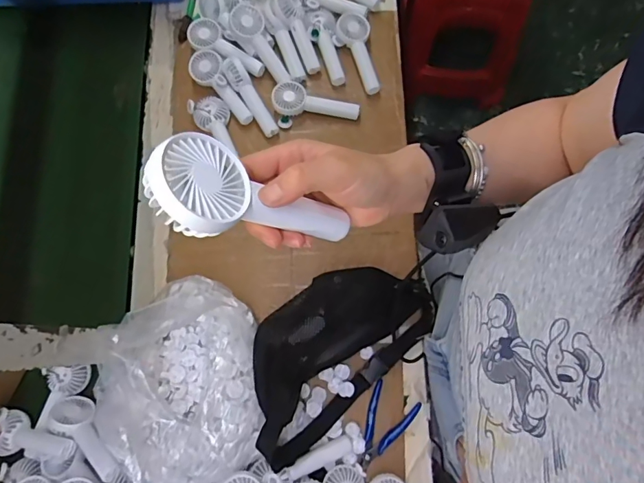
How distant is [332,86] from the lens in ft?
2.53

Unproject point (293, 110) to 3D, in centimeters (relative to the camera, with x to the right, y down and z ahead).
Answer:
(-4.7, -21.5, 73.9)

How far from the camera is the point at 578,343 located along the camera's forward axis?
228 millimetres

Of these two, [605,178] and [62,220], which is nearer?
[605,178]

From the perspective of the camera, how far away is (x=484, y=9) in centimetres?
111.6

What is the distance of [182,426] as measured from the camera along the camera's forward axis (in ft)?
1.79

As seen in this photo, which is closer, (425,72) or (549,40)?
(425,72)

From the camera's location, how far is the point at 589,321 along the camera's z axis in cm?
22.4

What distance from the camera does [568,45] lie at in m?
1.57

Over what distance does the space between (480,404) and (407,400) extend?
1.327 ft

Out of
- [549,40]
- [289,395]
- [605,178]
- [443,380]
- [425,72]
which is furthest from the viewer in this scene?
[549,40]

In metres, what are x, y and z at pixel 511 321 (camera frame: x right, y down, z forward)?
(0.111, 0.047, 0.265)

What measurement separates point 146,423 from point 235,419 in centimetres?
10.5

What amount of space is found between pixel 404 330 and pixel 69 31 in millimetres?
805

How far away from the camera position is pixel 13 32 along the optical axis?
83.6 cm

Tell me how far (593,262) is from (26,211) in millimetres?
896

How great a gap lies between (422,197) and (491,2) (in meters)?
1.00

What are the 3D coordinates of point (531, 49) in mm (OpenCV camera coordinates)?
(720, -659, 1533)

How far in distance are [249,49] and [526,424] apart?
0.70 meters

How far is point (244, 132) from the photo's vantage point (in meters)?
0.76

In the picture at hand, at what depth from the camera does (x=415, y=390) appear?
0.66m

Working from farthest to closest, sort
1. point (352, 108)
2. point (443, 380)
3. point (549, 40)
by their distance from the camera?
point (549, 40)
point (352, 108)
point (443, 380)
